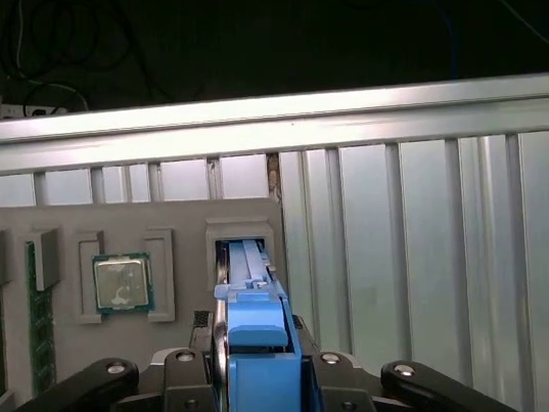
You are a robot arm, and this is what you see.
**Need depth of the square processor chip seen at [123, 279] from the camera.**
About 258 millimeters from the camera.

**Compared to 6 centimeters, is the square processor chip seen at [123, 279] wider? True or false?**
False

